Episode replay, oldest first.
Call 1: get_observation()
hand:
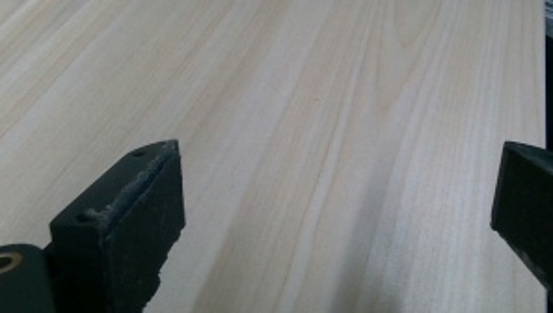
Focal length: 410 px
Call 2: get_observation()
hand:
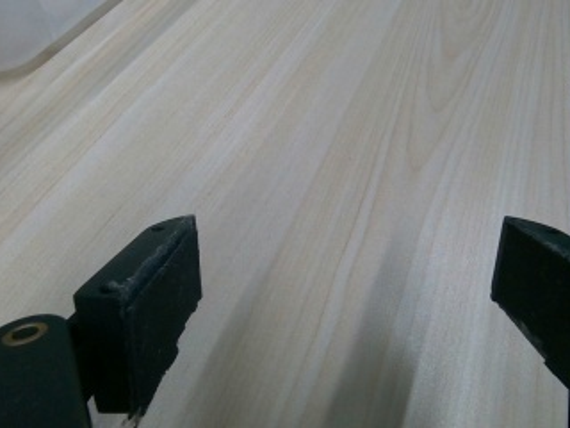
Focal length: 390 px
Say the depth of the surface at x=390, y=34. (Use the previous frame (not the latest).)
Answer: Approx. 7.3 in.
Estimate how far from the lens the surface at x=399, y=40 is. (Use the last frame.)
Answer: Approx. 8.0 in.
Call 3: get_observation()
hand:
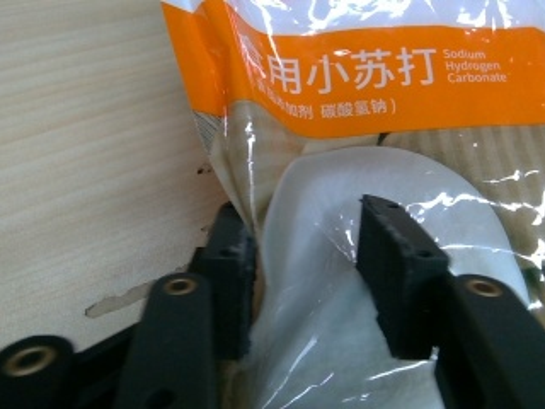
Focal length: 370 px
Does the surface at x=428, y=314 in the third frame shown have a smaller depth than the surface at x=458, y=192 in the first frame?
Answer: Yes.
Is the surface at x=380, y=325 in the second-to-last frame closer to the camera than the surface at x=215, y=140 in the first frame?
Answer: Yes.
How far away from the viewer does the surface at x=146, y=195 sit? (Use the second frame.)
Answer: Approx. 5.7 in.
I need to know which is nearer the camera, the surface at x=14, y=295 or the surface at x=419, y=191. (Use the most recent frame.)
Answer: The surface at x=419, y=191.
